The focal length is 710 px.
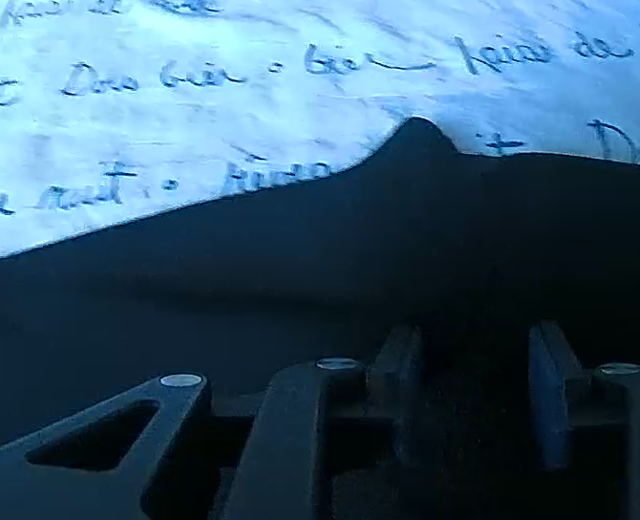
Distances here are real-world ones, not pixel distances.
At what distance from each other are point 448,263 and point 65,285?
4.38 inches

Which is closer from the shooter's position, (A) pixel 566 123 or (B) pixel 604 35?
(A) pixel 566 123

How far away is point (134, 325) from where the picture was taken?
192 millimetres

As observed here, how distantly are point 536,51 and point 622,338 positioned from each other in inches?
5.65

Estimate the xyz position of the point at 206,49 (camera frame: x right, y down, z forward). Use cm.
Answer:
(-5.0, -8.7, 29.2)

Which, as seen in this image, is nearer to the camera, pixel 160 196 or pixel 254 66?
pixel 160 196

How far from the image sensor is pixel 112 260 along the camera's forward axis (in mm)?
207

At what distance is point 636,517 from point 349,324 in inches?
5.01

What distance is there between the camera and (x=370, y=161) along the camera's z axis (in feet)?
0.713

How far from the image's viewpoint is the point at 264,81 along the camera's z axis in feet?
0.895

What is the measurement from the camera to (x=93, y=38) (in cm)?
30.7

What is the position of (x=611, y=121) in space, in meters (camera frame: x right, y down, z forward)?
(0.104, -0.049, 0.237)

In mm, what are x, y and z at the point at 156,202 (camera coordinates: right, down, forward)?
(-54, -18, 232)

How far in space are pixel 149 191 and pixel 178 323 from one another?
0.062 m

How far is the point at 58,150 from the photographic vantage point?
0.842ft

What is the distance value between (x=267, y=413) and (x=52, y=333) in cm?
12.3

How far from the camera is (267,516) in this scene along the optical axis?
0.228 ft

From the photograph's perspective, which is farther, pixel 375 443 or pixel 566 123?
pixel 566 123

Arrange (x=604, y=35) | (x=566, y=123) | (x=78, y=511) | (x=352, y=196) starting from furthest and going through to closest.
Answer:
(x=604, y=35)
(x=566, y=123)
(x=352, y=196)
(x=78, y=511)

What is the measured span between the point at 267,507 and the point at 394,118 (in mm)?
196

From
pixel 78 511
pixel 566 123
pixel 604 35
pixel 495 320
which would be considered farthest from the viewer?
pixel 604 35

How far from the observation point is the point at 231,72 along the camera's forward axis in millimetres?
280

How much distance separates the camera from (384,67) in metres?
0.271
